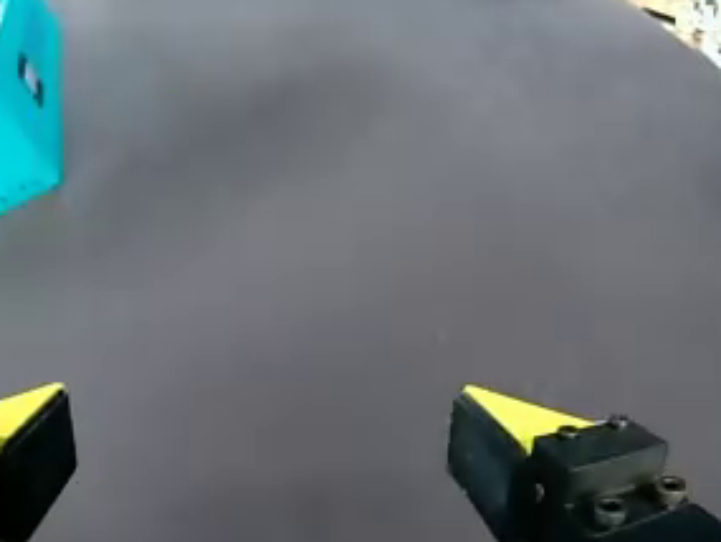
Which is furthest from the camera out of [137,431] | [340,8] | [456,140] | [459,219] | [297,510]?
[340,8]

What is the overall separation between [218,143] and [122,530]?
333 mm

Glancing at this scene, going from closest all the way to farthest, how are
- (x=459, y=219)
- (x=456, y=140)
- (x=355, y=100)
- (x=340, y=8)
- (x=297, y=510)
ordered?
(x=297, y=510)
(x=459, y=219)
(x=456, y=140)
(x=355, y=100)
(x=340, y=8)

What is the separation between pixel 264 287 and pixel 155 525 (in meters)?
0.181

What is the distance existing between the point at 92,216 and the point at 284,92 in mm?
215

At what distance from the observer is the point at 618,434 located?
8.0 cm

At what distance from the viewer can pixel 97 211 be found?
0.435 metres

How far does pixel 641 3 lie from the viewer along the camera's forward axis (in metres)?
1.691

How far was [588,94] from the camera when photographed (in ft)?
1.428

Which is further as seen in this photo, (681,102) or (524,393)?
(681,102)

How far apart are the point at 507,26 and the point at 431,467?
42.5cm

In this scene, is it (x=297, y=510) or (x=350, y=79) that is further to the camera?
(x=350, y=79)

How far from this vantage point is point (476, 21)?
508 millimetres

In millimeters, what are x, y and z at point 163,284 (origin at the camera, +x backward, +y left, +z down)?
(-387, 148, 13)

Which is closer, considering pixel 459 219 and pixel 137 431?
pixel 137 431

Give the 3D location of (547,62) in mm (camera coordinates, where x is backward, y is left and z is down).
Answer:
(-463, -186, -190)

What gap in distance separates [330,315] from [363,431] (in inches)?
3.31

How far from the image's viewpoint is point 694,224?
0.356 m

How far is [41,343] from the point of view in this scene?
36.8 centimetres

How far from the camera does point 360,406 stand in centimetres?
32.5

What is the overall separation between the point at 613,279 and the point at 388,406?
176 millimetres

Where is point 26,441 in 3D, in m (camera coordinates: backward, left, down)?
(-0.080, 0.058, 0.034)

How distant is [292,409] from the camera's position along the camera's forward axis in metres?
0.328
